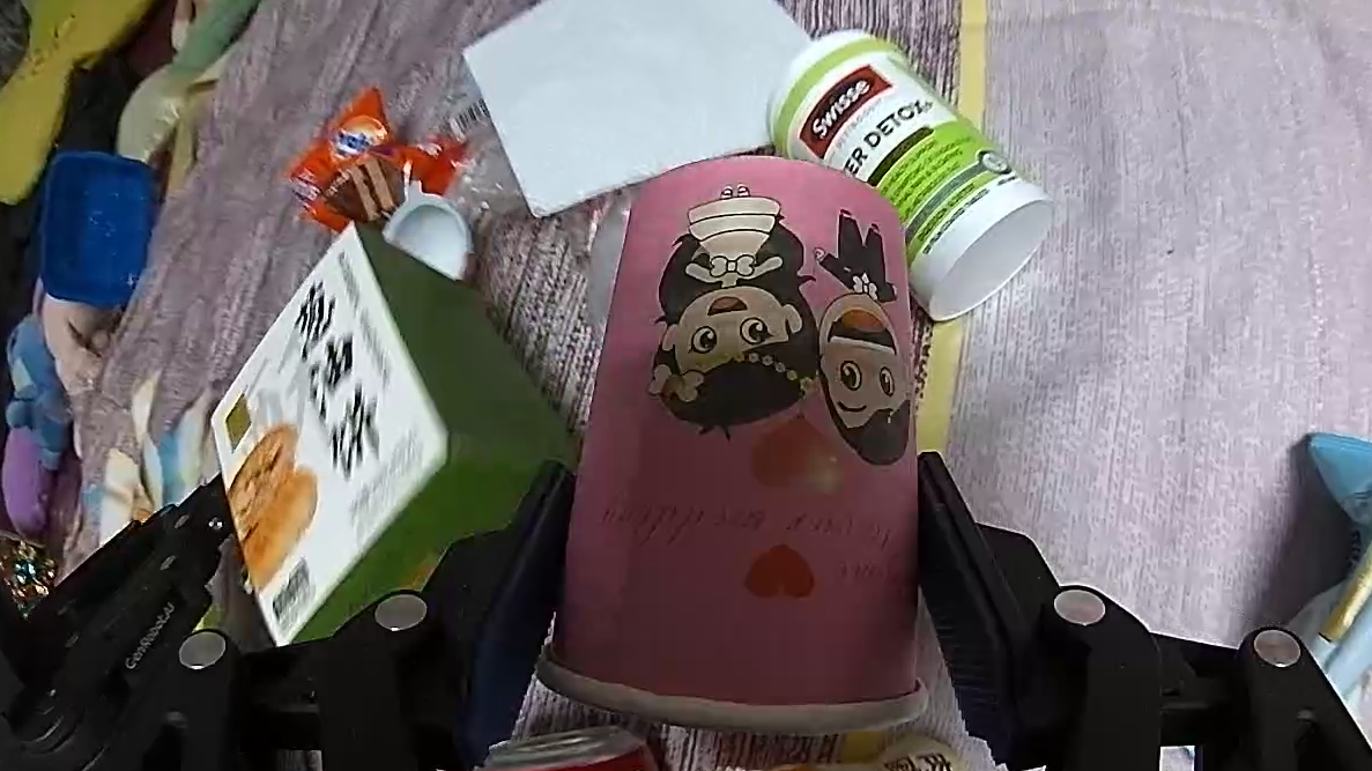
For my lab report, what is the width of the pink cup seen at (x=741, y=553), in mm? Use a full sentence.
A gripper closing on the pink cup seen at (x=741, y=553) needs an opening of about 49mm.
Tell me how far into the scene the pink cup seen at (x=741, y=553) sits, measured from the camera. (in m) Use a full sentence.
The camera sees the pink cup seen at (x=741, y=553) at a depth of 0.087m.
